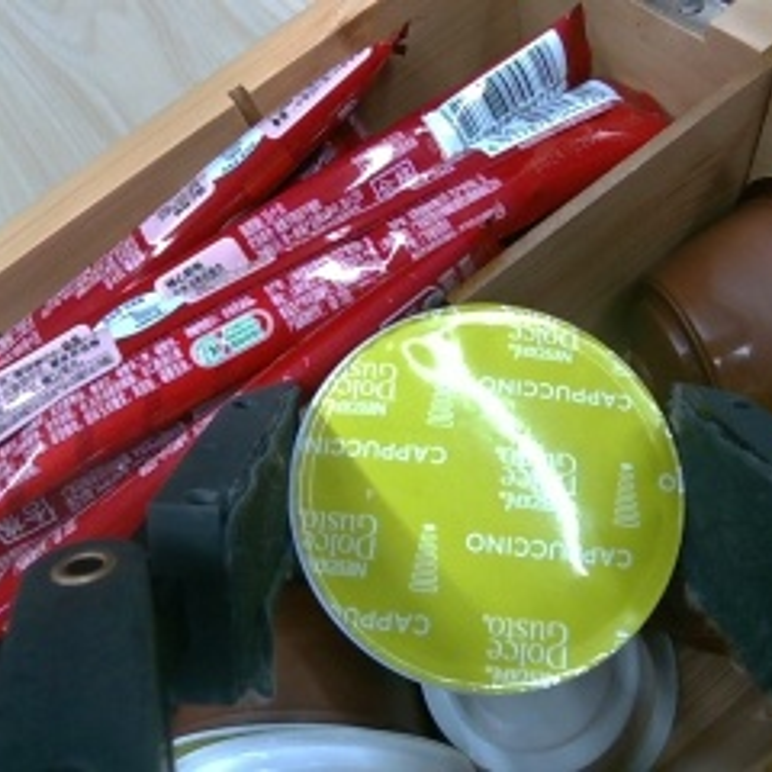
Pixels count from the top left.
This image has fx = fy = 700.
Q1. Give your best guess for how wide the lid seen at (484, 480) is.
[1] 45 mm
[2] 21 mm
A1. [1]

